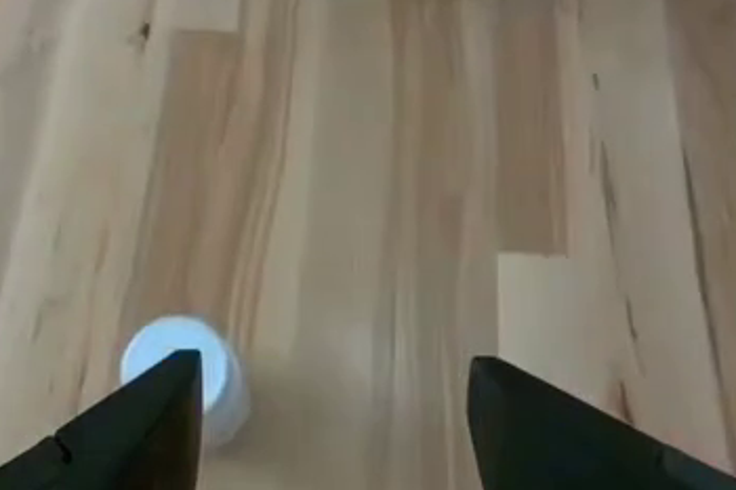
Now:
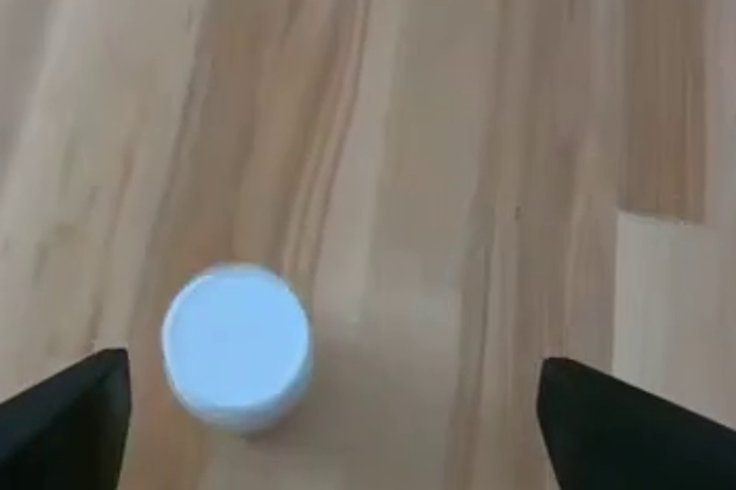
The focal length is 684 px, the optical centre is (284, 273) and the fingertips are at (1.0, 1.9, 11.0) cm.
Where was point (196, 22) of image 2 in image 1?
[153, 123]
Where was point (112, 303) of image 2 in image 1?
[95, 354]
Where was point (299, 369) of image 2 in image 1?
[240, 396]
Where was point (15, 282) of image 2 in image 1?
[18, 347]
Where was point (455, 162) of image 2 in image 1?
[363, 221]
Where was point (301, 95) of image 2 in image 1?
[238, 177]
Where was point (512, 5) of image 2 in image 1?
[404, 89]
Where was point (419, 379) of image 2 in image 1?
[339, 399]
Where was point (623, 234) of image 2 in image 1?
[502, 269]
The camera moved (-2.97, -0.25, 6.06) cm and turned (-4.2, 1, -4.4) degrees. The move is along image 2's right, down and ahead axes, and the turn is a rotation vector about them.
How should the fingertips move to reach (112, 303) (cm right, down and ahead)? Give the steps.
Match in image 1: (95, 354)
Lens distortion: small
Corrected for the turn = (95, 354) rotated by (4.2, -1, 4.4) degrees = (79, 289)
Parallax in x = 79 - 112 = -33 px
Pixels from centre = 79 - 284 = -205 px
Depth = (focal length * move right - pixels from centre * move ahead) / parallax = (684 * (-2.97) - (-205) * 6.06) / (-33) = (-2031.48 - (-1242.3)) / (-33) = -789.18 / (-33) = 23.9 cm
Right of the camera = (x - centre x) * depth / focal length = (112 - 284) * 23.9 / 684 = -6.0 cm
Down from the camera = (y - centre y) * depth / focal length = (303 - 273) * 23.9 / 684 = 1.0 cm
Offset = (right, down, depth) - fingertips = (-6.0, 1.0, 23.9) - (1.0, 1.9, 11.0) = (-7.0, -0.9, 12.9) cm
Between the fingers? no
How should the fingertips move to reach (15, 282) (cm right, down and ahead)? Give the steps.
Match in image 1: (18, 347)
Lens distortion: small
Corrected for the turn = (18, 347) rotated by (4.2, -1, 4.4) degrees = (2, 276)
Parallax in x = 2 - 15 = -13 px
Pixels from centre = 2 - 284 = -282 px
Depth = (focal length * move right - pixels from centre * move ahead) / parallax = (684 * (-2.97) - (-282) * 6.06) / (-13) = (-2031.48 - (-1708.92)) / (-13) = -322.56 / (-13) = 24.8 cm
Right of the camera = (x - centre x) * depth / focal length = (15 - 284) * 24.8 / 684 = -9.8 cm
Down from the camera = (y - centre y) * depth / focal length = (282 - 273) * 24.8 / 684 = 0.3 cm
Offset = (right, down, depth) - fingertips = (-9.8, 0.3, 24.8) - (1.0, 1.9, 11.0) = (-10.8, -1.6, 13.8) cm
Between the fingers? no
